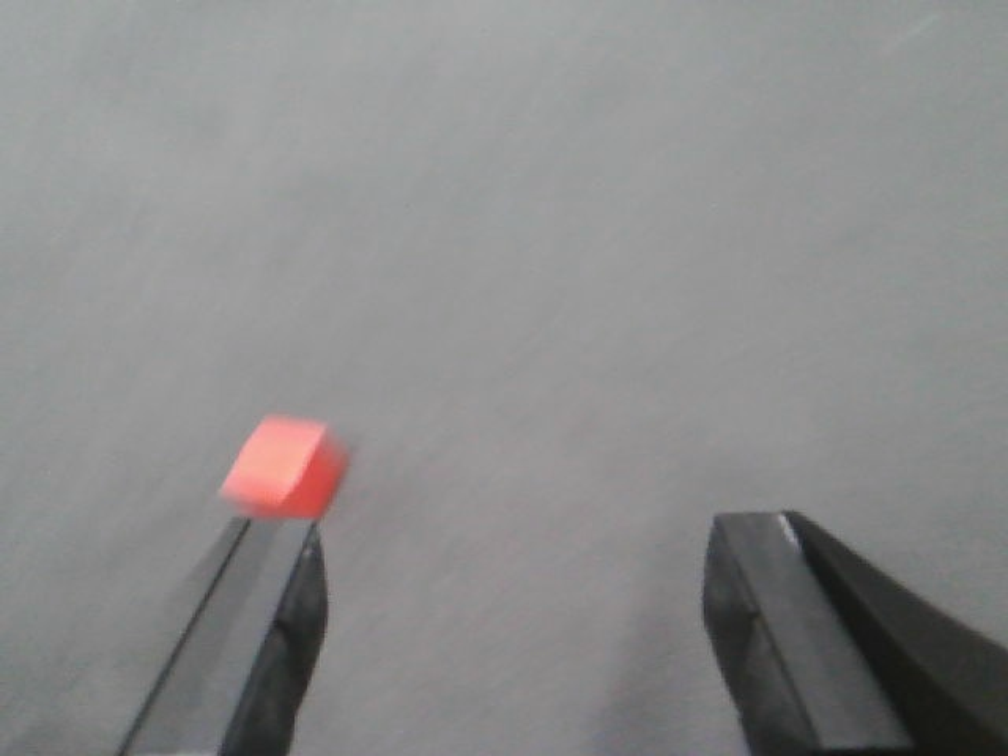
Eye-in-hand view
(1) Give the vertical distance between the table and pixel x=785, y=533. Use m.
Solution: 0.237 metres.
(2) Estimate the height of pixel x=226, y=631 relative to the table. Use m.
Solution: 0.255 metres.
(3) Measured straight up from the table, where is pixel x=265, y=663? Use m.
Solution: 0.253 metres.
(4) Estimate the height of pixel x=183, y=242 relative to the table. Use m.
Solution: 0.000 metres.
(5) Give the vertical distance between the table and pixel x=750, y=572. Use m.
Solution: 0.240 metres.
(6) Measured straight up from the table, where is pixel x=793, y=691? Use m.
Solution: 0.249 metres.
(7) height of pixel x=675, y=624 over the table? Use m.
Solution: 0.000 metres.
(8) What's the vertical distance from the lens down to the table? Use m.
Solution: 0.345 metres.
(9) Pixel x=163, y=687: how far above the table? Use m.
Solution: 0.260 metres.
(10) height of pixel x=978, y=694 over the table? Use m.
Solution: 0.263 metres.
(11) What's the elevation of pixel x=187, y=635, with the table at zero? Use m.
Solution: 0.257 metres.
